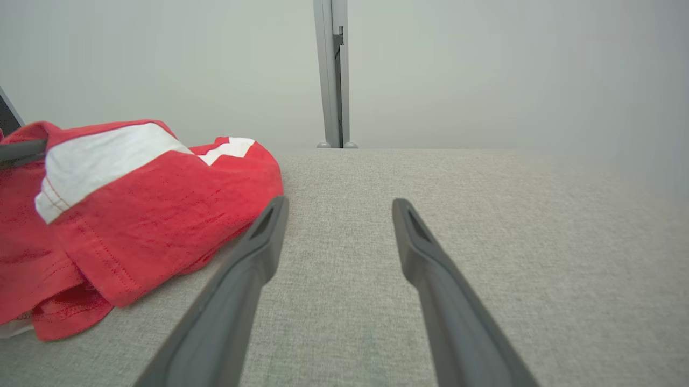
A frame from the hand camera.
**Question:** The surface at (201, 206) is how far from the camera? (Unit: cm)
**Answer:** 19.1 centimeters

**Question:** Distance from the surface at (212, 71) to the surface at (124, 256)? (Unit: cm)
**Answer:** 58.2 centimeters

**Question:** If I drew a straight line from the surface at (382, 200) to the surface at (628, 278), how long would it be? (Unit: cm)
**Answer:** 19.2 centimeters

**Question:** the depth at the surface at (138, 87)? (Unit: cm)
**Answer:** 66.4 centimeters

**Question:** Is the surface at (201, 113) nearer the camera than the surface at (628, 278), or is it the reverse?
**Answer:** The surface at (628, 278)

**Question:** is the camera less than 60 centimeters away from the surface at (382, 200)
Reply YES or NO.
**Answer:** YES

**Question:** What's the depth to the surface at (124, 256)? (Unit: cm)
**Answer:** 16.5 centimeters

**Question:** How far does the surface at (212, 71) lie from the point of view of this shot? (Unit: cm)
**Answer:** 61.7 centimeters

